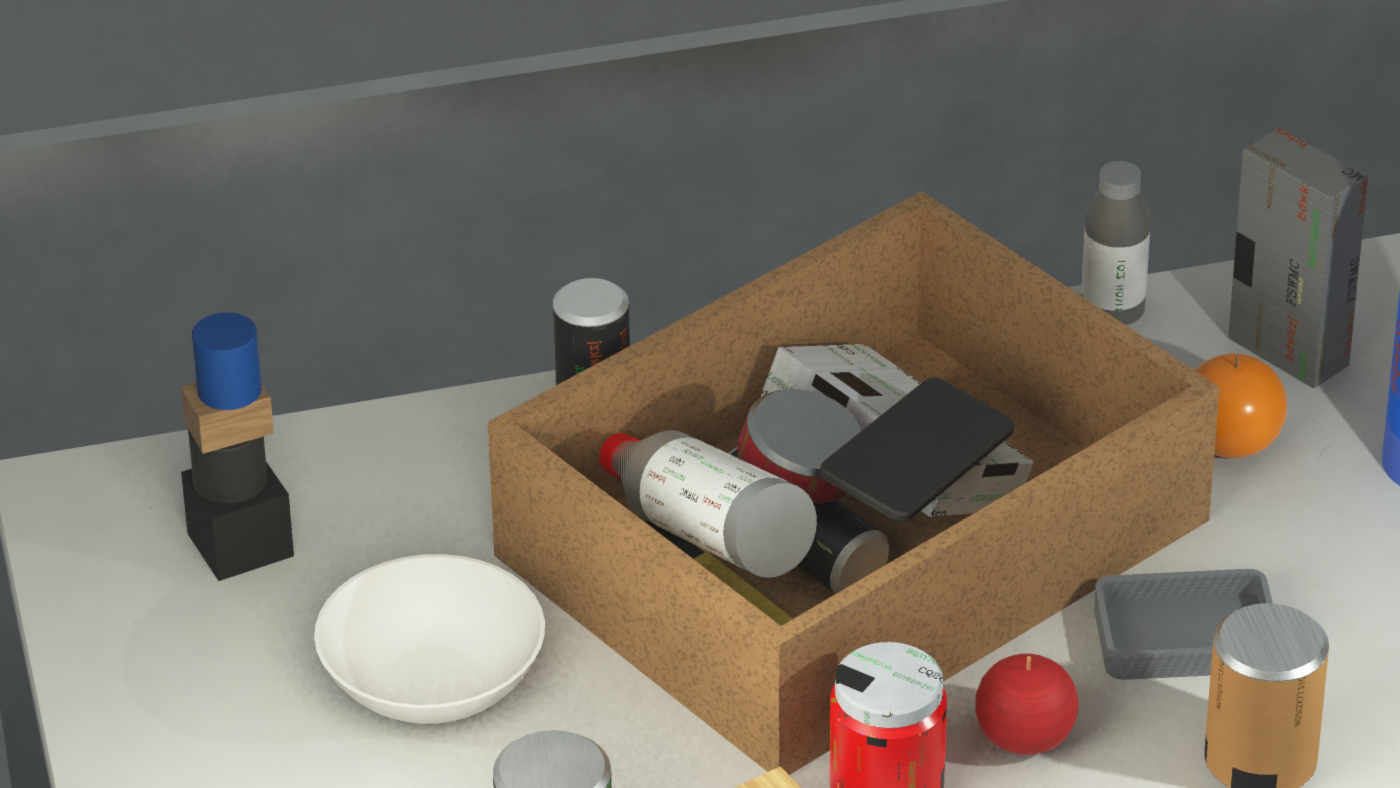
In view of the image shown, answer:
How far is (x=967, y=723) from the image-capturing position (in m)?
3.071

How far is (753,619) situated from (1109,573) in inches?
12.61

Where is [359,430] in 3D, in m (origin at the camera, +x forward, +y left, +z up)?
(3.317, 0.245, -0.026)

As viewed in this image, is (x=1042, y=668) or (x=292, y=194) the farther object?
(x=292, y=194)

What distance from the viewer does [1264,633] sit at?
2.973 meters

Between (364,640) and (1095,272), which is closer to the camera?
(364,640)

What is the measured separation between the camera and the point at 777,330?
327.7cm

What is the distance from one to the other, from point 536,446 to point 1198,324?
1.856ft

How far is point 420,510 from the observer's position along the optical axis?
3247mm

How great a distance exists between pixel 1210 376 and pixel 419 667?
23.56 inches

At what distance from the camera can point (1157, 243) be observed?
3.663 m

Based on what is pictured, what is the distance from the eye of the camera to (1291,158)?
3272mm

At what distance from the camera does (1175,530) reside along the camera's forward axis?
126.23 inches

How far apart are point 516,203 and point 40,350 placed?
1.225 feet

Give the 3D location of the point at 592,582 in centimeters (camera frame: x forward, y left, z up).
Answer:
(311.3, 7.2, -12.7)

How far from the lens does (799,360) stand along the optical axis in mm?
3251
